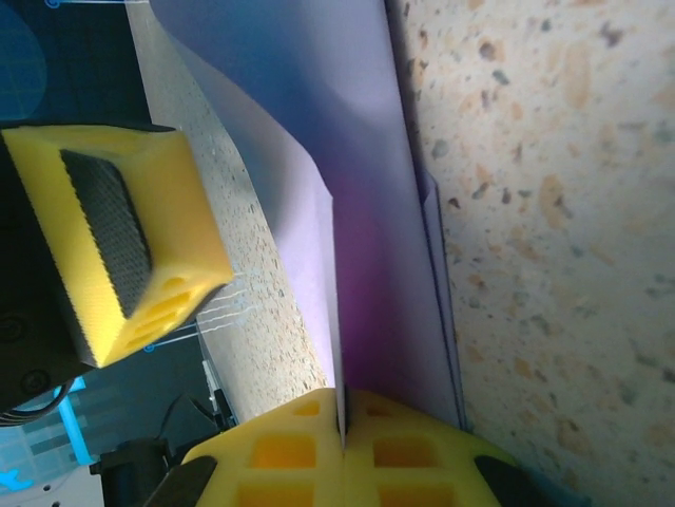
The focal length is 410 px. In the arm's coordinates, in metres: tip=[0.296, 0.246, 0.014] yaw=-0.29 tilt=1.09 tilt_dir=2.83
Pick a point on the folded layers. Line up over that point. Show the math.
Folded layers: pixel (359, 158)
Spot straight below the gripper: (384, 395)
Gap right in the picture ≈ -0.002 m
Gap up in the picture ≈ 0.056 m
Picture right, in the arm's axes = (cos(yaw), sin(yaw)) = (cos(-0.29), sin(-0.29)) = (0.958, -0.286)
Picture up, in the arm's axes = (-sin(yaw), cos(yaw)) = (0.286, 0.958)
Move = gap right × picture right + gap up × picture up = -0.002 × (0.958, -0.286) + 0.056 × (0.286, 0.958) = (0.014, 0.054) m
Goal = tip + move = (0.296, 0.246) + (0.014, 0.054) = (0.310, 0.300) m
Length of the move = √(0.014² + 0.054²) = 0.056 m
Lined up before moving (within 0.02 m)? 0.056 ≥ 0.02, so no
